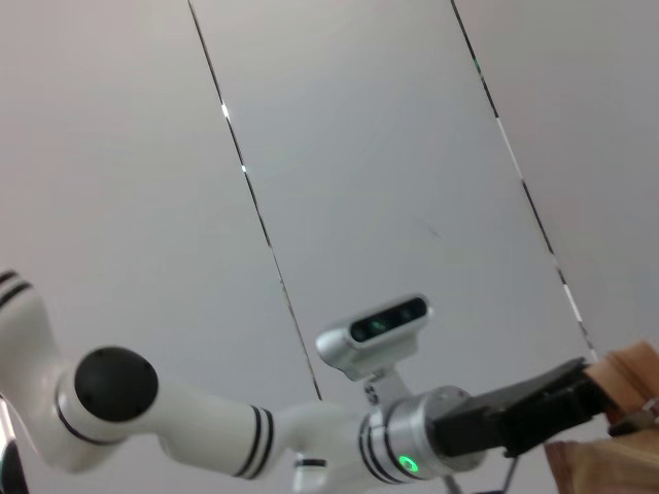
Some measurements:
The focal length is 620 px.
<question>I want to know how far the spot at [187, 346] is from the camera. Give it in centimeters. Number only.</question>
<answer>85.8</answer>
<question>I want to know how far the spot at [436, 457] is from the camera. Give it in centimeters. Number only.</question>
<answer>43.8</answer>
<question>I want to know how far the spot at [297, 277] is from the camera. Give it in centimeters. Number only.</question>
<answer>90.1</answer>
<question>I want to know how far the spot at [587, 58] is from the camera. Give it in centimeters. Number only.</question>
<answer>83.2</answer>
